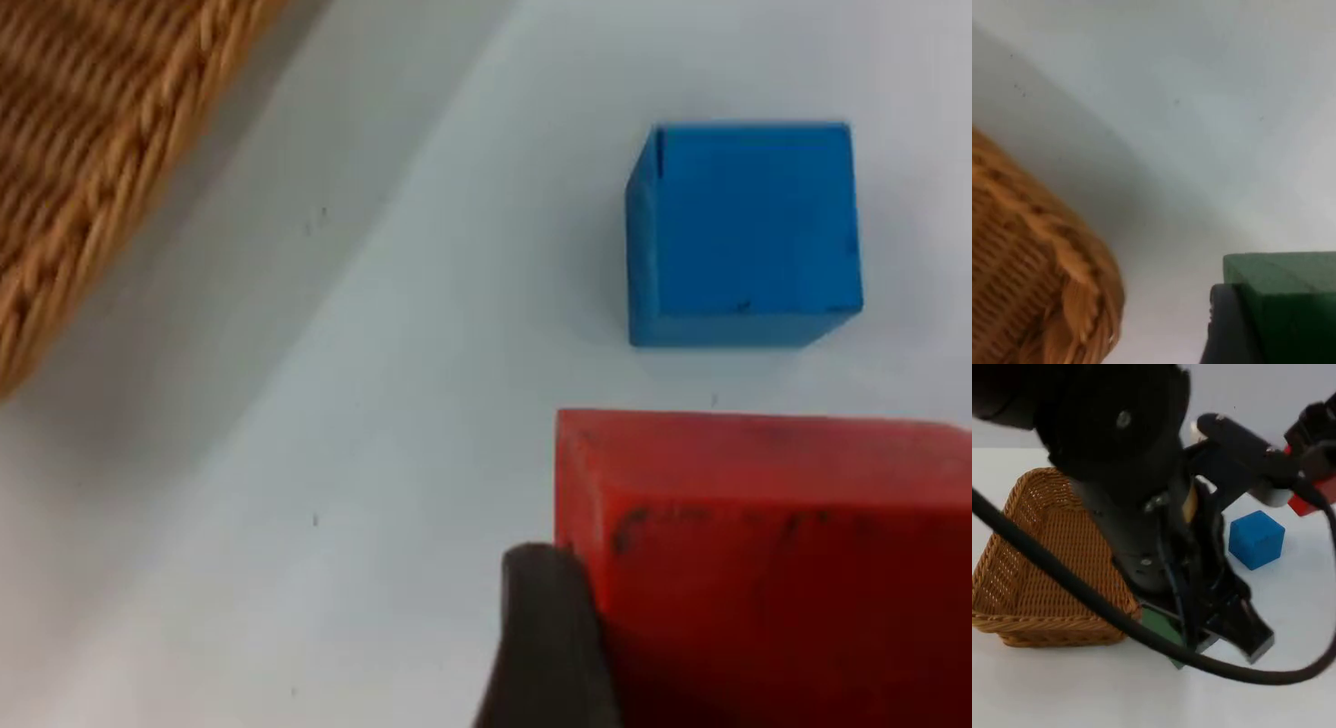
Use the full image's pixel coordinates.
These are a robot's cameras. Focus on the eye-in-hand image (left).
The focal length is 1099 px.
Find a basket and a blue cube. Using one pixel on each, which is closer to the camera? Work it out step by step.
Basket: pixel (50, 96), depth: about 33.5 cm
Blue cube: pixel (743, 234), depth: about 27.8 cm
Depths: 27.8 < 33.5
Closer: blue cube
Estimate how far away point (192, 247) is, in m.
0.337
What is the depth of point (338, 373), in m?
0.327
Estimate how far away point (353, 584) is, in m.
0.315
